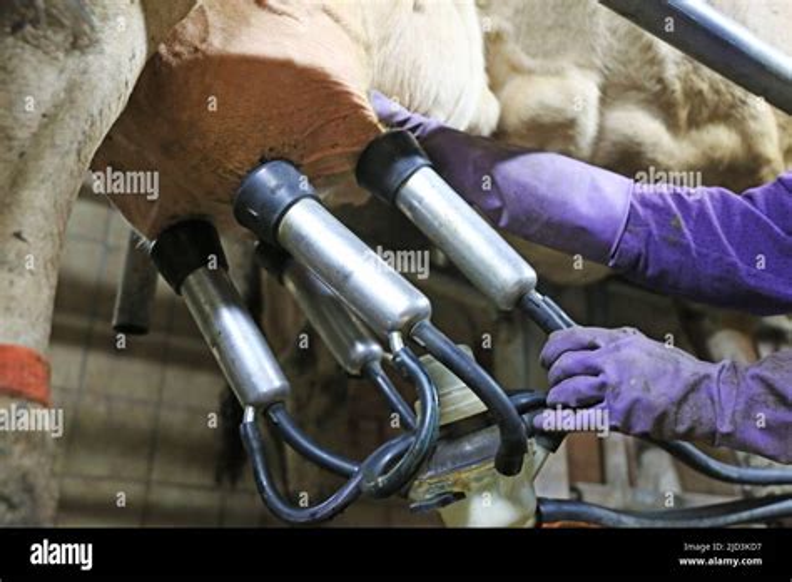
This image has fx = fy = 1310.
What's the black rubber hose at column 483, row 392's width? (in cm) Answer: Roughly 1.8 cm.
